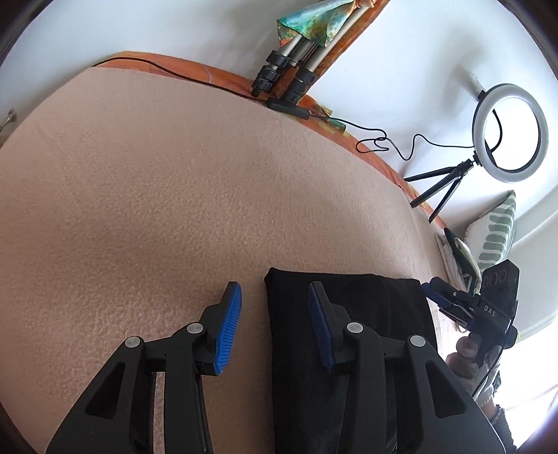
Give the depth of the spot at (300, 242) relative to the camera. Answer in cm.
~17.3 cm
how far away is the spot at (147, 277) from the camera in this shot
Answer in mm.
~103 mm
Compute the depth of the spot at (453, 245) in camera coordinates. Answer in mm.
~384 mm
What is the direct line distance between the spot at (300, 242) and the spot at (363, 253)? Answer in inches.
~3.4 in
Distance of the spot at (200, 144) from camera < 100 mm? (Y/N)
N
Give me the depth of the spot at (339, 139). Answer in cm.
~34.5 cm
